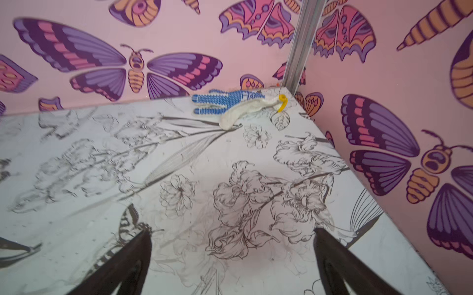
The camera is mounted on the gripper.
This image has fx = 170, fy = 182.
<question>lateral offset of the blue dotted glove at (225, 102) from the end effector's fingertips. No need to be exact.</question>
<answer>left: 2 centimetres</answer>
<question>Determine if the end effector, advanced 13 centimetres along its pointing direction, would still be short of the blue dotted glove at (225, 102). True or false?</question>
<answer>true</answer>
